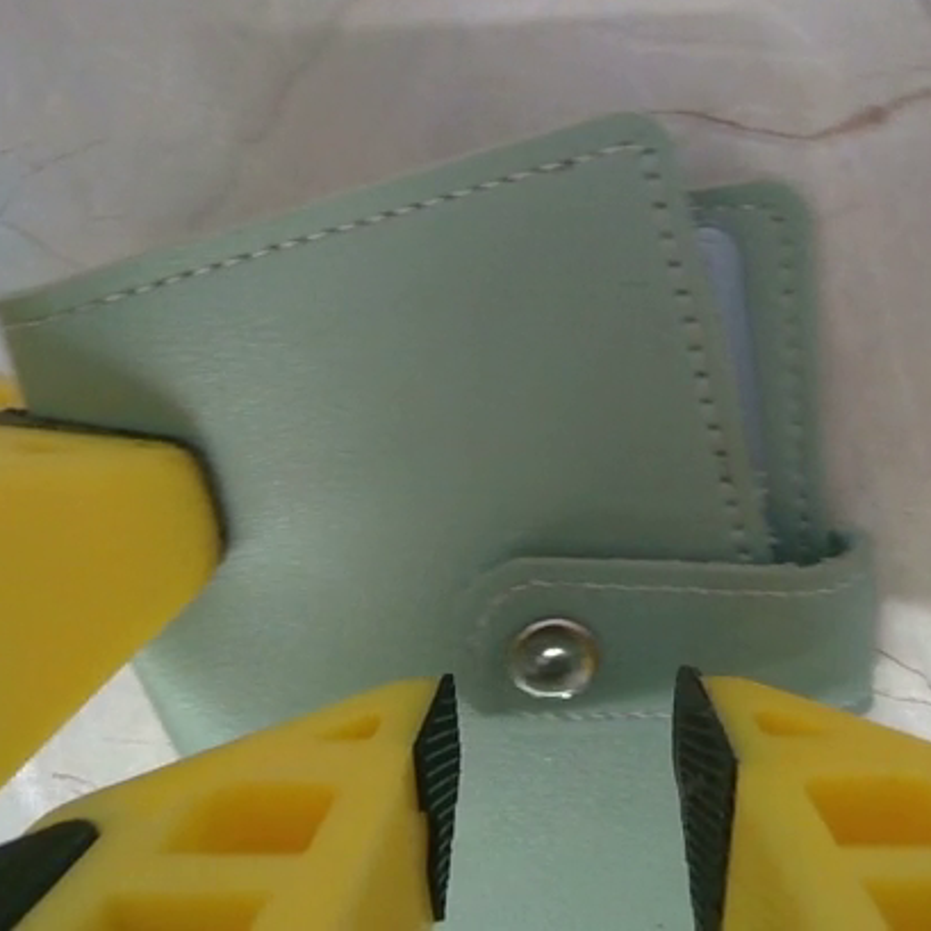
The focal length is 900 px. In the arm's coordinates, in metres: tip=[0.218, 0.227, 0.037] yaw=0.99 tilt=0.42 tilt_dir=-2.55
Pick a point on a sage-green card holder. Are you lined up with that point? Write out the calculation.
Sage-green card holder: pixel (495, 401)
Spot straight below the gripper: (585, 693)
Offset right in the image ≈ -0.009 m
Offset up in the image ≈ 0.032 m
Image right, in the arm's axes = (cos(yaw), sin(yaw)) = (cos(0.99), sin(0.99)) = (0.549, 0.836)
Image up, in the arm's axes = (-sin(yaw), cos(yaw)) = (-0.836, 0.549)
Move = offset right × image right + offset up × image up = -0.009 × (0.549, 0.836) + 0.032 × (-0.836, 0.549) = (-0.032, 0.010) m
New position = tip + move = (0.218, 0.227) + (-0.032, 0.010) = (0.186, 0.237) m
Length of the move = √((-0.032)² + 0.010²) = 0.034 m
Lined up (within 0.02 m)? 0.034 ≥ 0.02, so no
